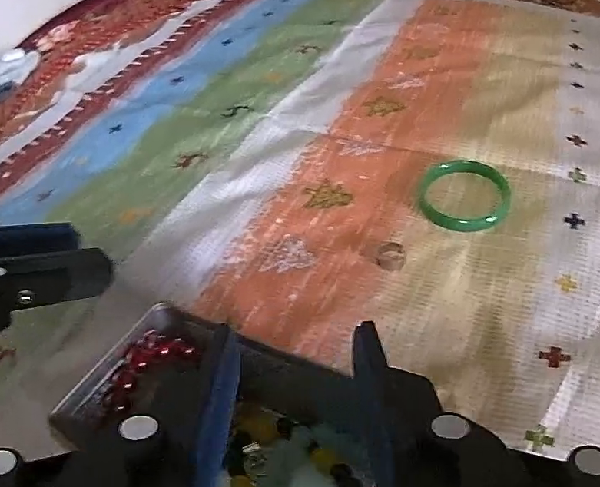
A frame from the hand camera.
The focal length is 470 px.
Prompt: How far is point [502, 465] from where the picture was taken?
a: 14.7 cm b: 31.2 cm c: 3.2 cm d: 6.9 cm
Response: d: 6.9 cm

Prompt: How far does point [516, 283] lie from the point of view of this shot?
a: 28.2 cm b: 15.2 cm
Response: a: 28.2 cm

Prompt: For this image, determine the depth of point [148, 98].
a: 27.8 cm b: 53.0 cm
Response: b: 53.0 cm

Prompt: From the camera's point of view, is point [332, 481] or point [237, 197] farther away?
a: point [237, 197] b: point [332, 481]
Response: a: point [237, 197]

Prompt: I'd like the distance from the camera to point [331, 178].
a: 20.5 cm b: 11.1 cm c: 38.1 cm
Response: c: 38.1 cm

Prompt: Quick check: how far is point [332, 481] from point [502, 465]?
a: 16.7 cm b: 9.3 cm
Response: a: 16.7 cm

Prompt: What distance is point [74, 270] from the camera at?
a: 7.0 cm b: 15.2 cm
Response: b: 15.2 cm

